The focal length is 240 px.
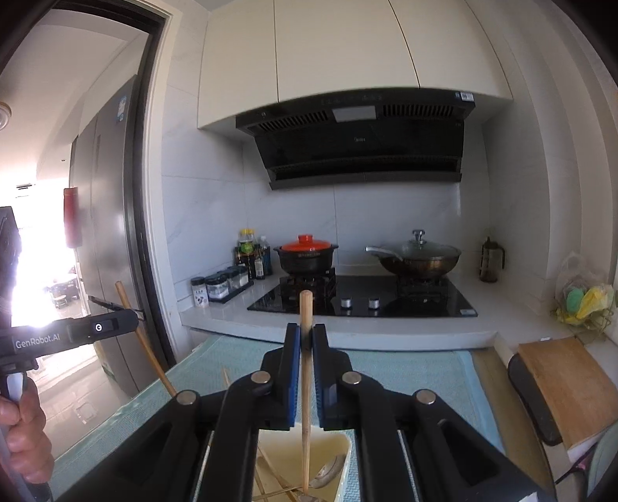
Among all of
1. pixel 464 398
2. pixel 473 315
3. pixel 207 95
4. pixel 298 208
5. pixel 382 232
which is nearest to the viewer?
pixel 464 398

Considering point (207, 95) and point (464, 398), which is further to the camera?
point (207, 95)

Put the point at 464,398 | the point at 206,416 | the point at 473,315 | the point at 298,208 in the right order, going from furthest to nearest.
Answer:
the point at 298,208
the point at 473,315
the point at 464,398
the point at 206,416

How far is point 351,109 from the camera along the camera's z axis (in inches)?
28.83

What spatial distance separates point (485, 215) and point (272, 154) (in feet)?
3.365

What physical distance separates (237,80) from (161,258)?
746 millimetres

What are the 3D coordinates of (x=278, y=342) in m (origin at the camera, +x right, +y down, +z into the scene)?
(-0.088, 0.266, 0.659)

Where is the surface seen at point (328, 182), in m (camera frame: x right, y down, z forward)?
(0.086, -0.304, 1.029)

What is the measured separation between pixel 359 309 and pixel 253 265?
2.016 ft

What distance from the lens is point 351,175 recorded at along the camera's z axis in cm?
98.6

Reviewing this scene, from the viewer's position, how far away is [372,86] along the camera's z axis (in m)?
0.635

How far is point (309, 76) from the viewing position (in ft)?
2.244

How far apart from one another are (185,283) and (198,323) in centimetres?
16.6

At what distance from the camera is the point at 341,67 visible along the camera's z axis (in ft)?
2.123

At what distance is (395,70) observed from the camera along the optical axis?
0.599 meters

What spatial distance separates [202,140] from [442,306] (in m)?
1.117

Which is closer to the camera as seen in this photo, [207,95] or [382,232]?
[207,95]

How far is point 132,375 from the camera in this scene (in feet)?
3.137

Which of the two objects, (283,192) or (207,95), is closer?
(207,95)

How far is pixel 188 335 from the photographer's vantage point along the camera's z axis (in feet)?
2.582

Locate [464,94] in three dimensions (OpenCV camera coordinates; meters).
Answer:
(0.521, -0.536, 0.551)

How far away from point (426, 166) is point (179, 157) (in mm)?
987

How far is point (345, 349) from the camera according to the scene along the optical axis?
1.956ft
